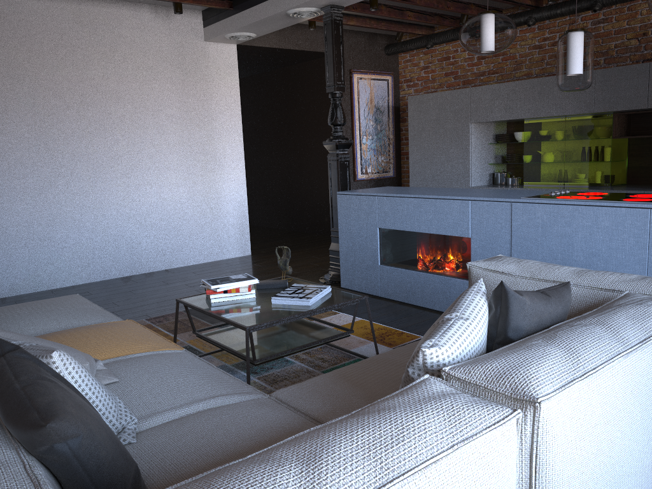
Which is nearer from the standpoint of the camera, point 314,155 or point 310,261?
point 310,261

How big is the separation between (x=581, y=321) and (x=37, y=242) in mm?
5017

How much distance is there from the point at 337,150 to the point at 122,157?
2.28 metres

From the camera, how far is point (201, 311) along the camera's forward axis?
2.91m

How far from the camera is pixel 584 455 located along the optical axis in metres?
1.28

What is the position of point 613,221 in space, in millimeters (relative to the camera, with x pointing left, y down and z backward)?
(-1529, -143, -3003)

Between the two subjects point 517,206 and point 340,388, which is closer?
point 340,388

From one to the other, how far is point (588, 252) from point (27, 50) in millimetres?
4922

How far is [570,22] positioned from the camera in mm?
6020

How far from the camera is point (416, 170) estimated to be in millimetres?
7082

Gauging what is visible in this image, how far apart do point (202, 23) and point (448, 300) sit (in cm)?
414

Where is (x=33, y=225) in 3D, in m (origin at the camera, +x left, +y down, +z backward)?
(2.72, -0.21, -5.26)

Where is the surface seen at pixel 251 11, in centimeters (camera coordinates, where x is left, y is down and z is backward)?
(71, -225, -535)

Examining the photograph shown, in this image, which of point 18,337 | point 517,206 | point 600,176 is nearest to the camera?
point 18,337

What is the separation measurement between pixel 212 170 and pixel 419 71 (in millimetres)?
3287

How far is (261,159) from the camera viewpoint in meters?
9.07

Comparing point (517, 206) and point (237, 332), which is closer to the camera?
point (237, 332)

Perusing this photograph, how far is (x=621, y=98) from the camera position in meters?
5.06

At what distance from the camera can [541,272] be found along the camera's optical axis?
235cm

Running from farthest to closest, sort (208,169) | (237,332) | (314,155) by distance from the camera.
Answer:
1. (314,155)
2. (208,169)
3. (237,332)

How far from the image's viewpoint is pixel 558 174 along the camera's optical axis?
598 cm

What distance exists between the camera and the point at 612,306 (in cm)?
180

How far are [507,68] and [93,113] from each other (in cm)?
463
